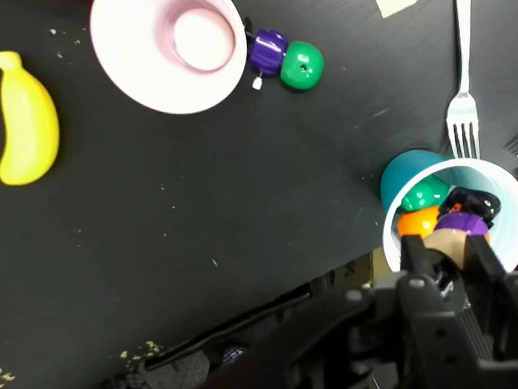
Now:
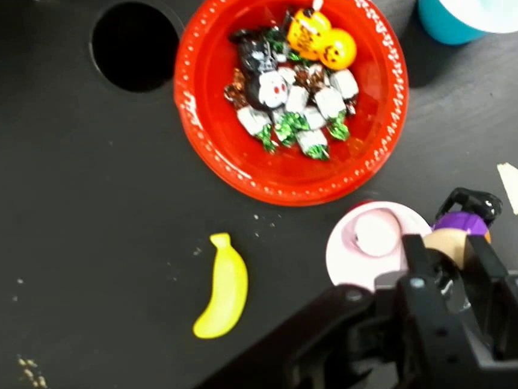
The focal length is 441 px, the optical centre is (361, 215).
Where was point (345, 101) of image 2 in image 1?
out of view
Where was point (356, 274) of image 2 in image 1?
[159, 78]
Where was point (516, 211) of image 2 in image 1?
[385, 13]
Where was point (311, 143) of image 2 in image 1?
out of view
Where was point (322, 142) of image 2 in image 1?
out of view
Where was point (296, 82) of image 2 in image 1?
out of view
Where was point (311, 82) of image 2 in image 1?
out of view
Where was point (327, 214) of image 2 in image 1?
hidden
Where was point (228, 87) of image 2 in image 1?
out of view
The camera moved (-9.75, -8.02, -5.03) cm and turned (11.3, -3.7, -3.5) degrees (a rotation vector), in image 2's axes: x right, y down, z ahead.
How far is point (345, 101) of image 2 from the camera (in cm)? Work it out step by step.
Match in image 1: out of view, so can't triangulate
Estimated depth ≈ 37.5 cm
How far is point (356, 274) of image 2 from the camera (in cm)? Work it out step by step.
Match in image 1: (159, 78)
Lens distortion: small
Without the rotation = (159, 78) rotated by (-11.3, 3.7, 3.5) degrees = (206, 161)
Shift in x = 206 - 356 = -150 px
Pixels from centre = 206 - 361 = -155 px
Depth = (focal length · move right - pixels from centre · move ahead) / shift = (441 · (-9.75) - (-155) · (-5.03)) / (-150) = (-4299.75 - 779.65) / (-150) = -5079.4 / (-150) = 33.9 cm
